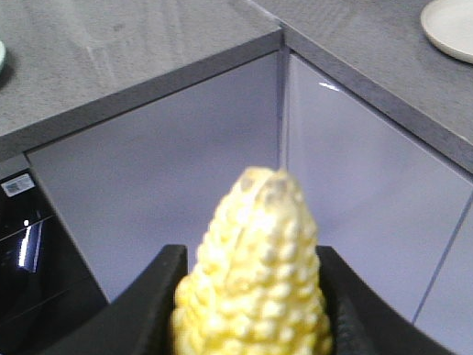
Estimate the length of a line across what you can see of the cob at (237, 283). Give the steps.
Real span ~ 2.9 cm
Opposite edges: (179, 283), (320, 283)
Span in the image = 320 - 179 = 141 px
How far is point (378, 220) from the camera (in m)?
0.846
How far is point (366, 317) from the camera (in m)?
0.083
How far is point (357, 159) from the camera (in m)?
0.796
